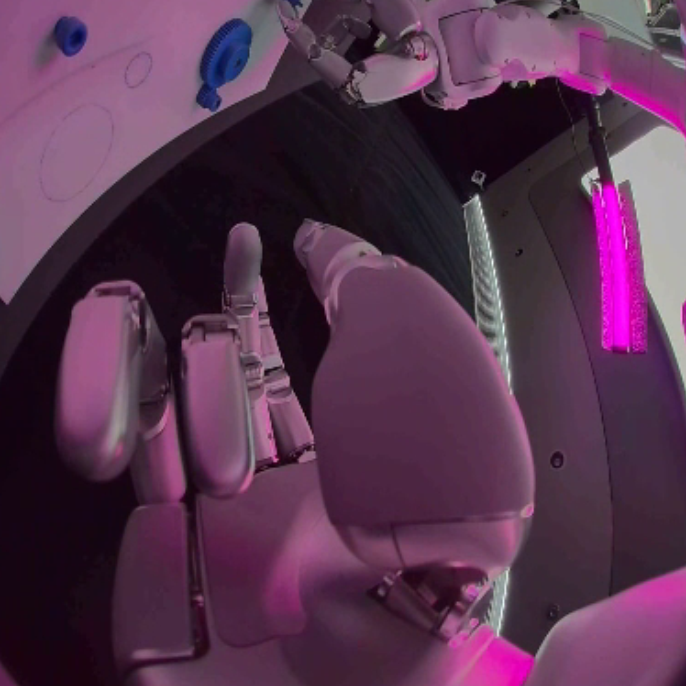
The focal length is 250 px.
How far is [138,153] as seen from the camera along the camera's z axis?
5.78 inches

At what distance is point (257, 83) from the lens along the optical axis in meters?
0.258

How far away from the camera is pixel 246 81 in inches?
9.11

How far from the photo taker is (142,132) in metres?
0.135

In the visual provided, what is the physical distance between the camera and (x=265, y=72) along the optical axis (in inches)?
9.90

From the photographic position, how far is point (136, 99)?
0.105m

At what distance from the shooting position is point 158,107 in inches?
5.20

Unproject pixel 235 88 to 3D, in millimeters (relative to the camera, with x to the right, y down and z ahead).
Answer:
(-131, -255, 224)

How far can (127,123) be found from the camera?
0.369 feet

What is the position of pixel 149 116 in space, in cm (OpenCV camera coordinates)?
(-16.0, -15.0, 13.0)

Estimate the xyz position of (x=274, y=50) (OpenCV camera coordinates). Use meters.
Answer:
(-0.083, -0.304, 0.221)

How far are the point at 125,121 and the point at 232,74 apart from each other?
0.359ft

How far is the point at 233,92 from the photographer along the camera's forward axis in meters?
0.228
